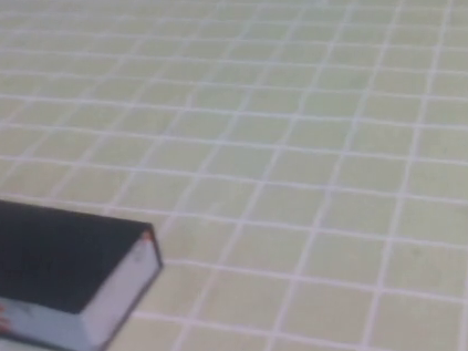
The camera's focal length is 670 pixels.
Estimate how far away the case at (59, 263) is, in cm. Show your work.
True size ≈ 7.8 cm
Edge pixels: (47, 347), (68, 211)
Size in pixels = √((68 - 47)² + (347 - 211)²) = 138 px
Distance from the camera = focal length · true size / size in pixels = 670 · 7.8 / 138 = 37.9 cm
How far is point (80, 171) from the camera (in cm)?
52.2
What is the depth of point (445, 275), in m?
0.398
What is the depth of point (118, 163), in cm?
52.5
